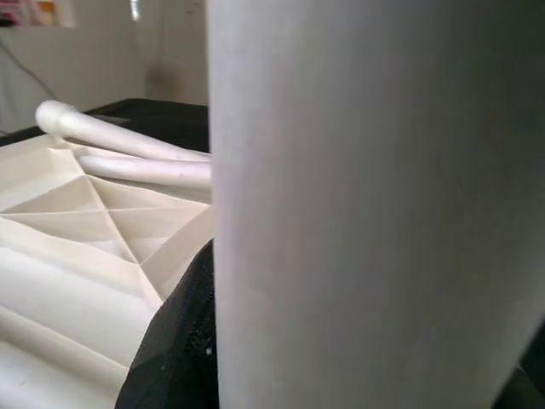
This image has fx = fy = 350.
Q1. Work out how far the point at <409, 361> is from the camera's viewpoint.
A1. Roughly 6.1cm.

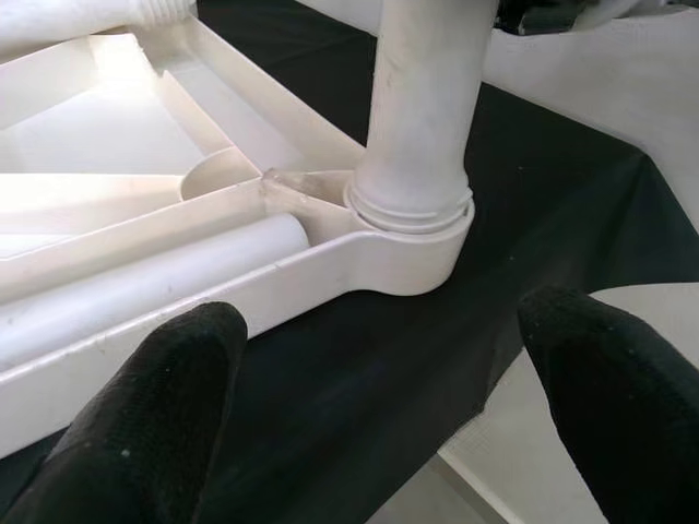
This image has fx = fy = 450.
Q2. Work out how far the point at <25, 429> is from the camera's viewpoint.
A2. Roughly 15.7cm.

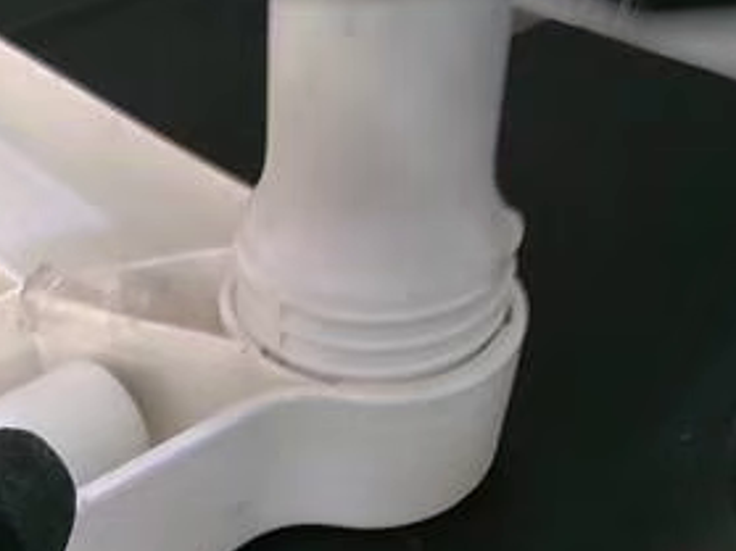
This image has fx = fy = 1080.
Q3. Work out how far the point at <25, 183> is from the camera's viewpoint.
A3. Roughly 29.5cm.

